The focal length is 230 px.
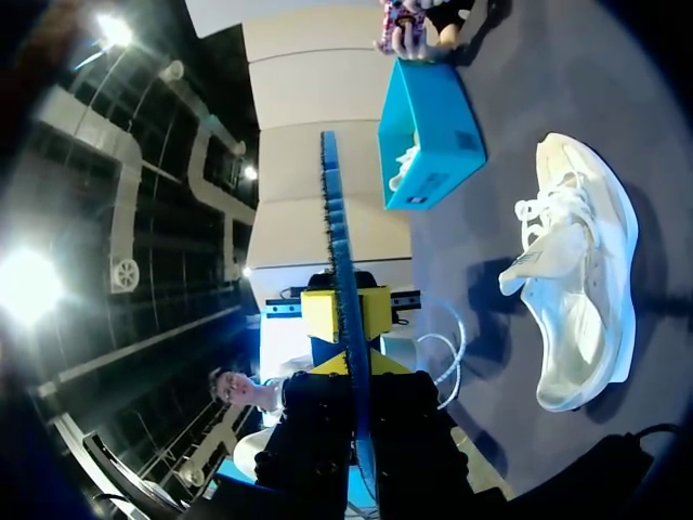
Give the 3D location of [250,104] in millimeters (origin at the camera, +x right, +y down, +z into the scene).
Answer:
(-2571, -3754, 3835)

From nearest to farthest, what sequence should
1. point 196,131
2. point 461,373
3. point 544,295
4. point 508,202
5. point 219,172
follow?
point 544,295, point 508,202, point 461,373, point 196,131, point 219,172

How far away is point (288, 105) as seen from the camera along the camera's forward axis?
176.1cm

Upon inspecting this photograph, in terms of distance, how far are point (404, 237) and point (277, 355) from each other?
4.803ft

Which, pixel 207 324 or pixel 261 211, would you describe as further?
pixel 207 324

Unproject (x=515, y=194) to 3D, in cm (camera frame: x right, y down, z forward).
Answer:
(25.2, -11.8, 29.7)

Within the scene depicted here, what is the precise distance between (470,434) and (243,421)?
7.130 m

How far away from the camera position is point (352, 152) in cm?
203.3

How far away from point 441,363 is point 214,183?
5768 millimetres

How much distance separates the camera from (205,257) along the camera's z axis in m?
4.429

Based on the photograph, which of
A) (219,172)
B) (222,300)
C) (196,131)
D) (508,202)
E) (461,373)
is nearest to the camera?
(508,202)

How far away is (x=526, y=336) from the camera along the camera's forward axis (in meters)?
0.285

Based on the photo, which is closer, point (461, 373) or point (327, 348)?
point (327, 348)

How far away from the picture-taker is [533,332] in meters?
0.270

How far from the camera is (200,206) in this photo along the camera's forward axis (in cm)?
411.4

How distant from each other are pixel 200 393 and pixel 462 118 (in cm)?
649.7

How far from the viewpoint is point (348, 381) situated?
8.0 cm

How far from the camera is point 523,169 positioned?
0.265 metres

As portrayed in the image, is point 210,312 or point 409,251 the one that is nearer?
point 409,251

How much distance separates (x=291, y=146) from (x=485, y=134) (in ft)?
7.038

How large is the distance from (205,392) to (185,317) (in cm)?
203.9

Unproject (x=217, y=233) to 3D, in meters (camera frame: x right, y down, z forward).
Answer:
(-3.509, -0.804, 4.712)

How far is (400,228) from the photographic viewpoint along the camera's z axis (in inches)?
76.47
